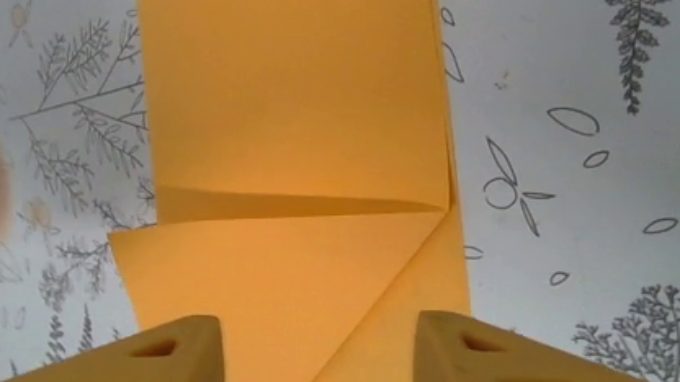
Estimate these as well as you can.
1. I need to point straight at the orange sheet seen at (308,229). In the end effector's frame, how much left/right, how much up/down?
Move the gripper 0.2 cm to the left and 2.4 cm down.
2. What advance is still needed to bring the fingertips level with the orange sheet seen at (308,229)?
That'd be 6.2 cm.
